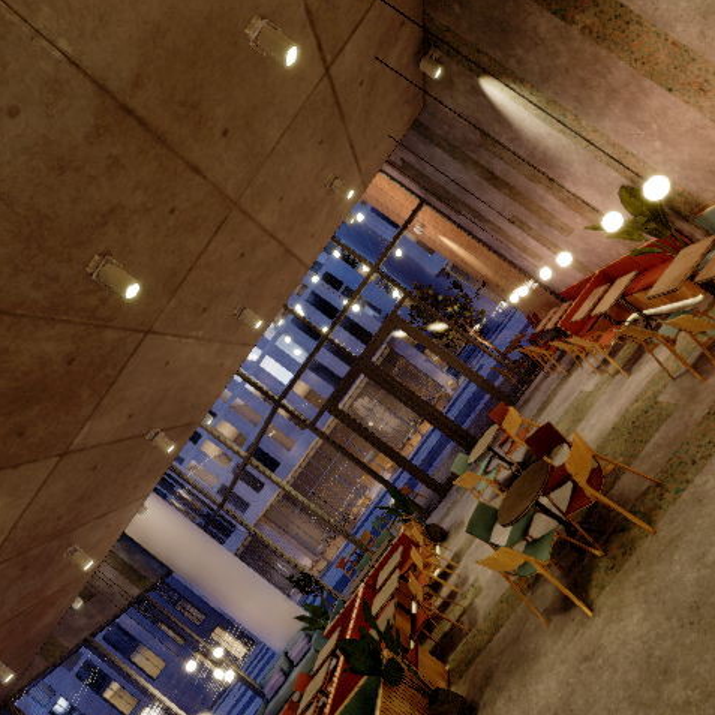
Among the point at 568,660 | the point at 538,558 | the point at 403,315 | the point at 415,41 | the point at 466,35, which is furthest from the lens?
the point at 403,315

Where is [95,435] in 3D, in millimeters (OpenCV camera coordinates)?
(-2767, 841, 5204)

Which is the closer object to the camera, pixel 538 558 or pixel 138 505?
pixel 538 558

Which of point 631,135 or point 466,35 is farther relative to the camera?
point 466,35

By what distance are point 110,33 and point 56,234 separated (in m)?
1.21

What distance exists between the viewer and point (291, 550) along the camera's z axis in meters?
37.2

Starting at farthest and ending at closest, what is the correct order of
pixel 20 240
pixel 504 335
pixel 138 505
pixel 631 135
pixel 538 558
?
pixel 504 335
pixel 138 505
pixel 631 135
pixel 538 558
pixel 20 240

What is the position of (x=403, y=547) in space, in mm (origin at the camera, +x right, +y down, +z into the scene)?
(844, 3400, 8347)

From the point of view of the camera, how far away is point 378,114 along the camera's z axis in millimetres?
6220

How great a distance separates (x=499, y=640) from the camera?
461 cm

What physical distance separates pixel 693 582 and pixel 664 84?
4.04 metres

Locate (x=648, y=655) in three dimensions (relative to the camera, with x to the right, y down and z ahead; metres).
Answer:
(1.86, 1.90, 2.88)

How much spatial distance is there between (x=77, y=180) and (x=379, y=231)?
33.9 meters

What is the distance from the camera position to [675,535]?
3.39 m

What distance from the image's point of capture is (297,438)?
36.3 m

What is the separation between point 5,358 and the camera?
346 centimetres

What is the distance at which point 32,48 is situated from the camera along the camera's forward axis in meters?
2.41

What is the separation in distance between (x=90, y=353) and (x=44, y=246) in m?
1.31

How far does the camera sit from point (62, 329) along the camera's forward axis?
3.76m

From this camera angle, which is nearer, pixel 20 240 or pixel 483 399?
pixel 20 240

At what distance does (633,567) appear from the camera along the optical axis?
3567mm

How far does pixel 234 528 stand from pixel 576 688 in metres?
38.3

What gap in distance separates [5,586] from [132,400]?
2683 mm
